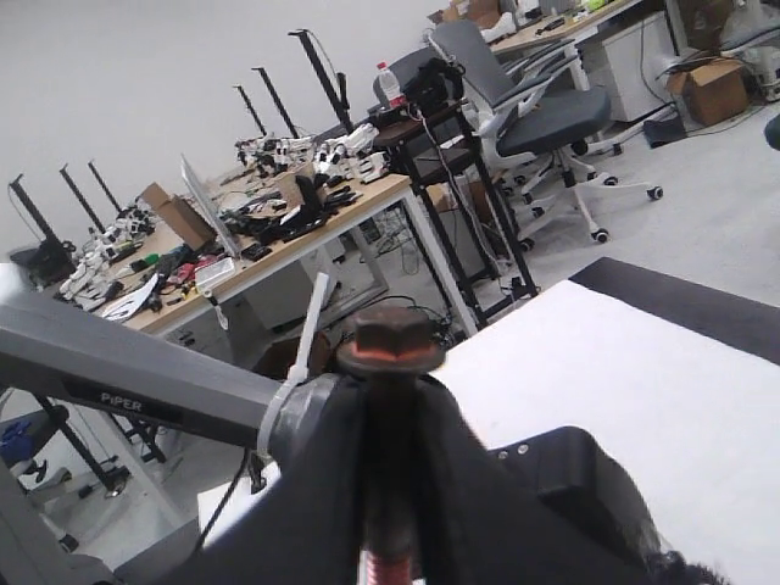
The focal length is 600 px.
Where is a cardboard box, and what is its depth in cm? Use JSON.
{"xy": [713, 92], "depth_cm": 304.2}
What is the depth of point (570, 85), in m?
3.507
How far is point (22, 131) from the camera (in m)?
4.153
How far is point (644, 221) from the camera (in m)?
2.553
